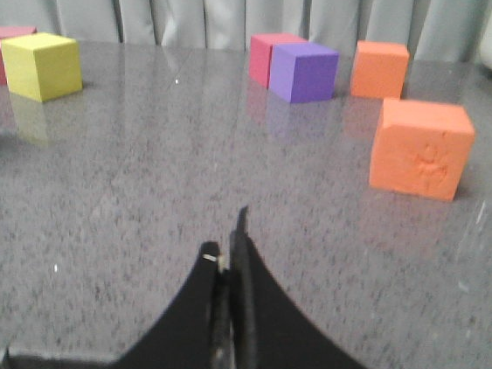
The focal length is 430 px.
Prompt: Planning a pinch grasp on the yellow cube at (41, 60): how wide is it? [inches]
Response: Around 3.2 inches across.

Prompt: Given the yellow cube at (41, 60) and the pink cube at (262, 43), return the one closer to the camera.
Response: The closer one is the yellow cube.

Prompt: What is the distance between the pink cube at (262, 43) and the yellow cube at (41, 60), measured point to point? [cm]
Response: roughly 27.1 centimeters

